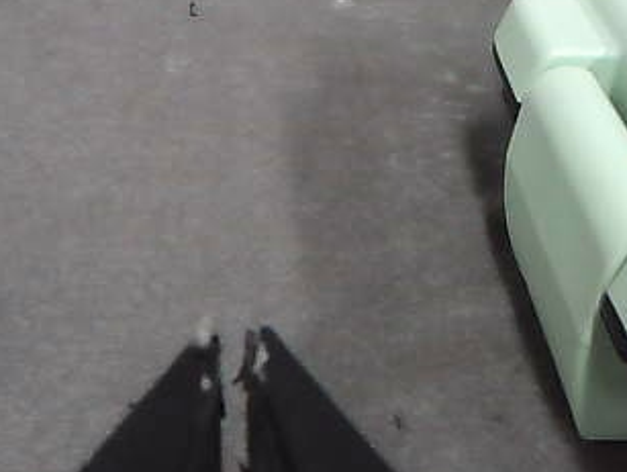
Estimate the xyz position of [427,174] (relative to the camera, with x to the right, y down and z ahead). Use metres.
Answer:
(0.043, -0.023, 0.352)

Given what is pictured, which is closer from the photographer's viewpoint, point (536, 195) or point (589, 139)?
point (589, 139)

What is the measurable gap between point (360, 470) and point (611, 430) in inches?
7.33

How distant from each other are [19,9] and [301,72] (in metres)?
0.147

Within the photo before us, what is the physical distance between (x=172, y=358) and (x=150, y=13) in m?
0.222

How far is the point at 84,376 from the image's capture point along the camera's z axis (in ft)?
0.875

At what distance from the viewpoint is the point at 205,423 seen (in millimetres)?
100

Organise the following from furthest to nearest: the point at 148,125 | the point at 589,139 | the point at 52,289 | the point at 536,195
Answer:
the point at 148,125
the point at 52,289
the point at 536,195
the point at 589,139

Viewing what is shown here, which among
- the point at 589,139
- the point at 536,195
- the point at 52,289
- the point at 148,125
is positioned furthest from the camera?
the point at 148,125

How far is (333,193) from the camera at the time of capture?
1.113ft

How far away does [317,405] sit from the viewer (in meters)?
0.101

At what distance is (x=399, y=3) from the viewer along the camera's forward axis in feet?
1.516

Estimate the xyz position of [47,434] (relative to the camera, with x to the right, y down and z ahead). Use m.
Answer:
(-0.071, 0.053, 0.251)

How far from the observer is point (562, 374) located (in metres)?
0.268

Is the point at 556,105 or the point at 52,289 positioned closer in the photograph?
the point at 556,105

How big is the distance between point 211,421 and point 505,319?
205 mm

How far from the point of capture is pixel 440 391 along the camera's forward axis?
272mm

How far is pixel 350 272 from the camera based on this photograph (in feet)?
1.010

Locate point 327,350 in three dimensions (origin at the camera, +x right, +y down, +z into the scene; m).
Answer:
(0.004, 0.034, 0.281)

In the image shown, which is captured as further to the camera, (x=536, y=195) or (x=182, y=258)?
(x=182, y=258)

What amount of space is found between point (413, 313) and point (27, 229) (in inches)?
5.20

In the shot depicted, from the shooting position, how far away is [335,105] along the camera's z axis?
0.385 meters

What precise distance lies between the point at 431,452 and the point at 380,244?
0.274ft
